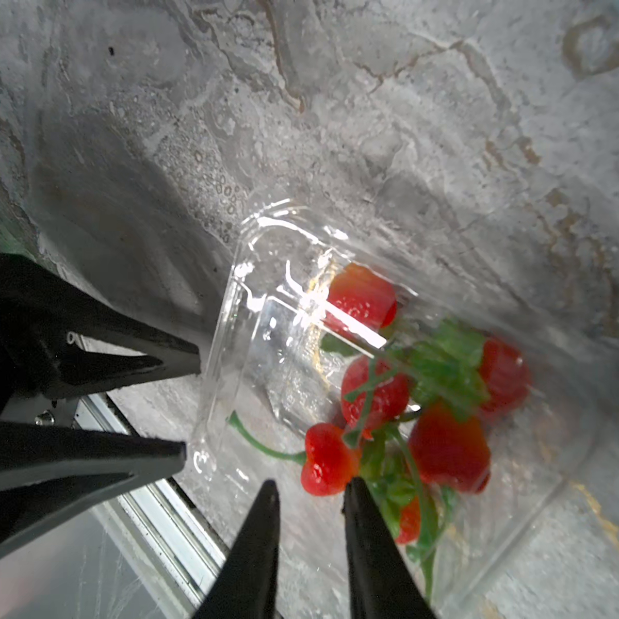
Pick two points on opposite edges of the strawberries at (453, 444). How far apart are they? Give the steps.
True size ≈ 1.9 cm
Opposite edges: (438, 483), (462, 422)
Size in the image = sqrt((462 - 438)^2 + (483 - 422)^2) = 66 px
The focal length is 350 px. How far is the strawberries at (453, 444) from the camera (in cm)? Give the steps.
Distance from the camera = focal length * true size / size in the image = 350 * 1.9 / 66 = 10.1 cm
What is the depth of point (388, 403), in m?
0.12
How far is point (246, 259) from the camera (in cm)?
15.0
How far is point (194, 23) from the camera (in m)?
0.14
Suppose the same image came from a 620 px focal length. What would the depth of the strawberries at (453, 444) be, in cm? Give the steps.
Distance from the camera = focal length * true size / size in the image = 620 * 1.9 / 66 = 17.8 cm
